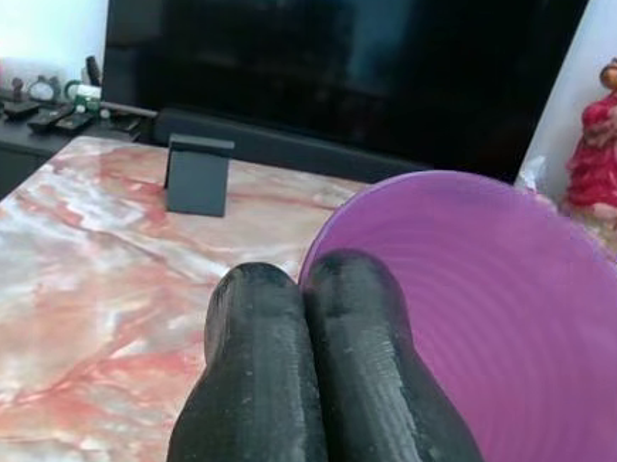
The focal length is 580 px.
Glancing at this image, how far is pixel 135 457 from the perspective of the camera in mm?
284

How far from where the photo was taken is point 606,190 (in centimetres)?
142.5

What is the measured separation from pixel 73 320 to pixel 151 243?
148 millimetres

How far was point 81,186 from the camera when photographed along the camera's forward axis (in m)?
0.608

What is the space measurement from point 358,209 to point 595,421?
67 millimetres

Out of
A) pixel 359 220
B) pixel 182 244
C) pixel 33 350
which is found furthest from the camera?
pixel 182 244

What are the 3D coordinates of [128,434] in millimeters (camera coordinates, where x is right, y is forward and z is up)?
(-97, 298, -110)

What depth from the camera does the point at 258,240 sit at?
1.903ft

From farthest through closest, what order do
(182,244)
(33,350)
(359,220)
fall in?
(182,244) → (33,350) → (359,220)

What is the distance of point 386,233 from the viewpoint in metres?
0.138

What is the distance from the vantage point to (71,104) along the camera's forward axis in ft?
4.744

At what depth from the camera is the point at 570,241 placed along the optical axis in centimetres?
13.0

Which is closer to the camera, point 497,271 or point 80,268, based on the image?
point 497,271

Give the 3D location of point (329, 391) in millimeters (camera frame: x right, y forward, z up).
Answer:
(3, 69, -19)

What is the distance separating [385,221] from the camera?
13.5 centimetres

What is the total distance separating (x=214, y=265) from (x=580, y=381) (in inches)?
15.91

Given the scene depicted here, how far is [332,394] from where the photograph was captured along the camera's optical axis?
0.223ft

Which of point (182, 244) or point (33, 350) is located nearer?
point (33, 350)

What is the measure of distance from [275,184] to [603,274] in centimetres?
65.1

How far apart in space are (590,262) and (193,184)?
51.4cm

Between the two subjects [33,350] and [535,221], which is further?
[33,350]

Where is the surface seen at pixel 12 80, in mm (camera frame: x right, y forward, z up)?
(-777, 1451, 398)
